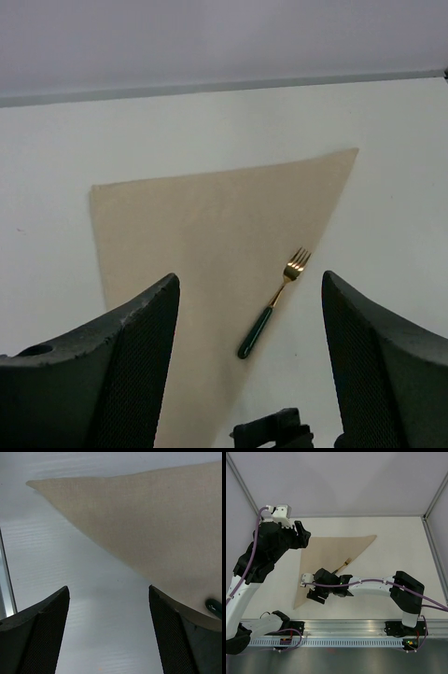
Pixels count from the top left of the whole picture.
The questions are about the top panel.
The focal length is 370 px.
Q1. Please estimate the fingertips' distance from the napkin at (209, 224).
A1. 44.4 cm

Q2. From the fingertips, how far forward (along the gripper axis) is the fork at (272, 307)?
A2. 17.6 cm

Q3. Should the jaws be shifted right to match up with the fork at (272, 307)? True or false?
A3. true

